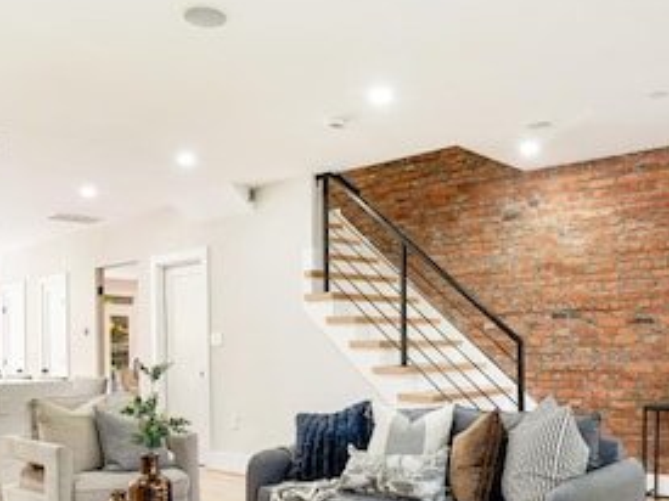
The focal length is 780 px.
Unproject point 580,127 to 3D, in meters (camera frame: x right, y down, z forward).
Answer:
(1.63, -0.79, 5.24)

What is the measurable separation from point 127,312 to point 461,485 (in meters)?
7.43

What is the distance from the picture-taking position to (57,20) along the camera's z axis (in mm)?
3591

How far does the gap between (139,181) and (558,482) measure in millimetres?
4835

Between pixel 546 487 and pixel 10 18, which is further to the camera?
pixel 10 18

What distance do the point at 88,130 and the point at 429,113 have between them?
2.22 meters

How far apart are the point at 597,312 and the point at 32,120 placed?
4243 millimetres

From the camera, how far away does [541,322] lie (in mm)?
6357

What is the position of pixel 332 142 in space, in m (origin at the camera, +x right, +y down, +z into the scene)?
(-0.01, -0.74, 5.63)

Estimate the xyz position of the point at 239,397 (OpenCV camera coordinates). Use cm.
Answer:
(-86, 135, 702)

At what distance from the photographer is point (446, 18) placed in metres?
3.57

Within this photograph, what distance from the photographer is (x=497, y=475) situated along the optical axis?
10.7 feet

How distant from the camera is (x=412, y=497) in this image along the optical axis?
335cm

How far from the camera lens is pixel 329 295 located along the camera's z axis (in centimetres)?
636

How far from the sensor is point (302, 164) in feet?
20.6

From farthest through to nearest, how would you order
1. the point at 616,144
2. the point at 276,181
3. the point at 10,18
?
the point at 276,181
the point at 616,144
the point at 10,18

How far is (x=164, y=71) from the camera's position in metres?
4.24

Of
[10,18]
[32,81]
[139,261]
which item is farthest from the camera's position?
[139,261]

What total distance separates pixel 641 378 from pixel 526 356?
3.32 feet

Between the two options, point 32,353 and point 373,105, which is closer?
point 373,105

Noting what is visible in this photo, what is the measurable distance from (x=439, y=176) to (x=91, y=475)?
167 inches

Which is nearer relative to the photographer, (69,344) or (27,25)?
(27,25)

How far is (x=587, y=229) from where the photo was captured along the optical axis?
20.2ft
